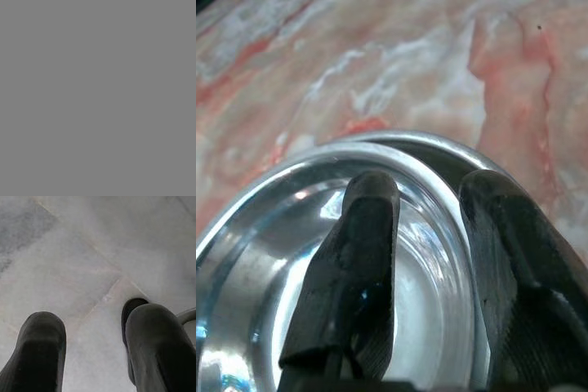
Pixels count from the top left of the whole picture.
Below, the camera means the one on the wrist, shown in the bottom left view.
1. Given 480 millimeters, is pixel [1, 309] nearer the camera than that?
Nope
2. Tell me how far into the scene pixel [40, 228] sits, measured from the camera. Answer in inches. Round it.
25
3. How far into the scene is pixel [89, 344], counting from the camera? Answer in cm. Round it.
66
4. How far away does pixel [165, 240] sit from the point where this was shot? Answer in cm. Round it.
65
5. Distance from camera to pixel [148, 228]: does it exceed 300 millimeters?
Yep
